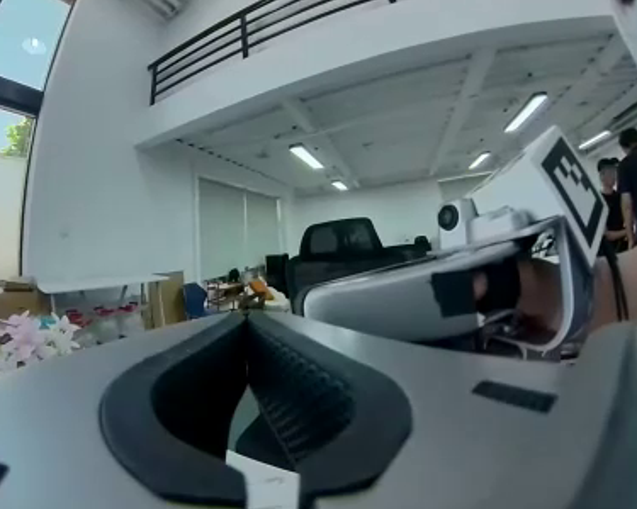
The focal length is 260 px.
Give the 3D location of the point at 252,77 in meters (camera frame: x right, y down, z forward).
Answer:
(-0.503, -1.508, 1.794)

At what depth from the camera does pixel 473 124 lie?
10.941 feet

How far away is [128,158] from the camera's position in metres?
2.212

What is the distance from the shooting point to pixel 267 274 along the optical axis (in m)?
5.382

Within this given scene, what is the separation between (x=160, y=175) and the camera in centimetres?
268.8

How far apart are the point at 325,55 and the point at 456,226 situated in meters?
2.062

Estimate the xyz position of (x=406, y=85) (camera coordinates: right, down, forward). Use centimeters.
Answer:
(101.4, -167.5, 233.7)

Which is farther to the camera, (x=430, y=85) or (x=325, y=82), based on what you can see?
(x=430, y=85)

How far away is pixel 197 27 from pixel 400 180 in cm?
499.5

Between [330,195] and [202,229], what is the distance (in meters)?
3.306

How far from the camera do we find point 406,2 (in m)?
1.360

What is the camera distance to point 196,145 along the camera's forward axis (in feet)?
10.281

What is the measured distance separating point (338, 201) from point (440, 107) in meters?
3.357

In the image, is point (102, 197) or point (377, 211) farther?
point (377, 211)

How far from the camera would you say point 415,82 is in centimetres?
227.7

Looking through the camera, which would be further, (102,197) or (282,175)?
(282,175)

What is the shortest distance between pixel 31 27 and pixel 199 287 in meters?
3.912

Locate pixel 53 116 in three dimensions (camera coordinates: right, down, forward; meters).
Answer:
(-2.467, -1.215, 1.341)

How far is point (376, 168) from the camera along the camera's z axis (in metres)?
5.152

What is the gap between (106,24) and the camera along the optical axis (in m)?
1.562

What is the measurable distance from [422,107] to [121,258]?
3917mm

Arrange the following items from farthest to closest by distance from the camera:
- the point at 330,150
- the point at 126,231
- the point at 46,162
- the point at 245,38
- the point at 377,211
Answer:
the point at 377,211
the point at 330,150
the point at 126,231
the point at 245,38
the point at 46,162

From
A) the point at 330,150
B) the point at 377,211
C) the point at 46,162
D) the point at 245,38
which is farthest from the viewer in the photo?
the point at 377,211
